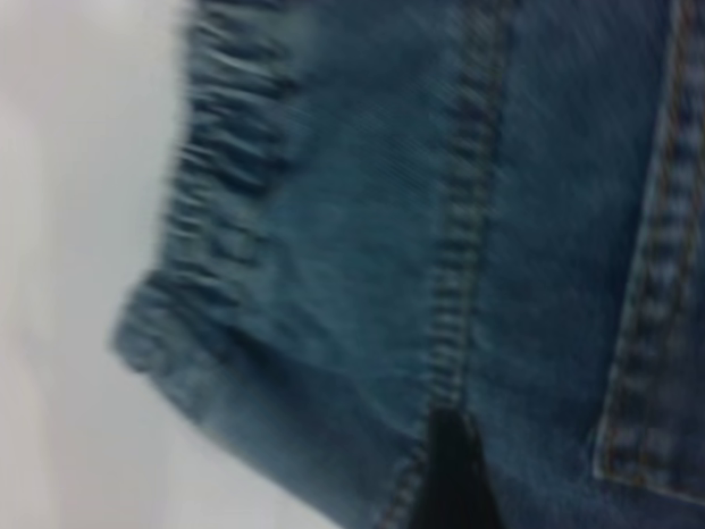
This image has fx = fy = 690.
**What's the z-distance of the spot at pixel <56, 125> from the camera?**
Somewhere near 29.6 centimeters.

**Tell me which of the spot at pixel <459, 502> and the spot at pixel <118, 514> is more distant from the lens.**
The spot at pixel <118, 514>.

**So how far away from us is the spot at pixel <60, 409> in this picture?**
The spot at pixel <60, 409> sits about 34.8 centimeters away.

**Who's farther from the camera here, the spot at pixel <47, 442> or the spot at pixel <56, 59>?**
I think the spot at pixel <47, 442>.

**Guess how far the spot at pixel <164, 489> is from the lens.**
Its depth is about 32.7 centimeters.

